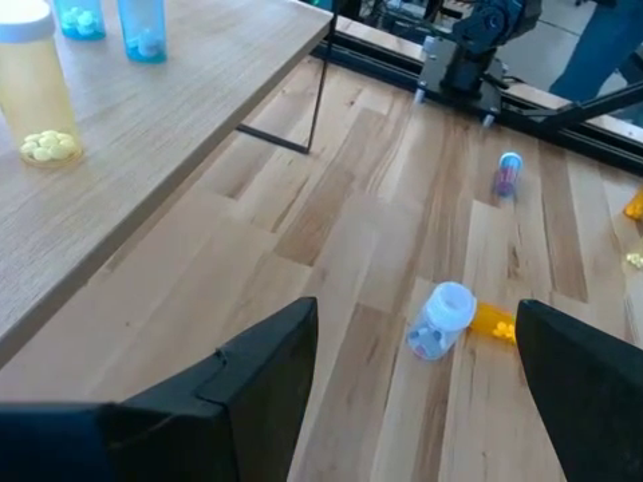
Find the gripper displacement, left-right and up-down in the camera view, that aligns it with the white-capped pale yellow bottle at (10, 26). No need to be exact. Reply in plain English. 14 centimetres left and 8 centimetres up in the end effector's frame.
Advance the TCP 8.2 centimetres along its approach direction: would it remain short of the white-capped pale yellow bottle at (10, 26)? (yes/no) No.
